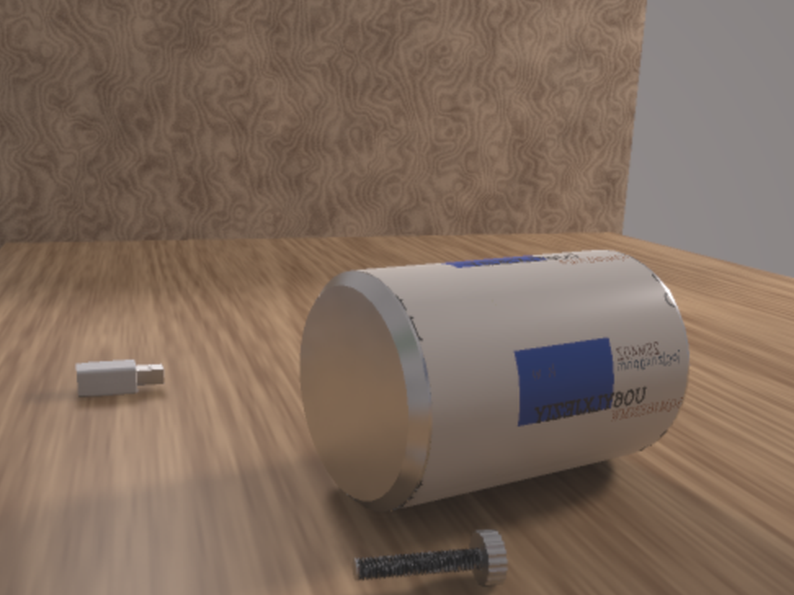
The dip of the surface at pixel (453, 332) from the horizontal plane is 49 degrees.
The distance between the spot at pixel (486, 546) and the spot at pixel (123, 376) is 204 mm.
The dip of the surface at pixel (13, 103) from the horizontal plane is 90 degrees.
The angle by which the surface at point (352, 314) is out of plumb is 0 degrees.
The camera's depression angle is 12 degrees.
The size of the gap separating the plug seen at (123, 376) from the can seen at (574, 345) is 106 mm.
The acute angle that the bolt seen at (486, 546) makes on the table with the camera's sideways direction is 16 degrees.
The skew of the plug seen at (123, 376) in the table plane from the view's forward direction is 69 degrees.
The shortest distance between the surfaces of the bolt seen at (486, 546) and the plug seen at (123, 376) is 183 mm.
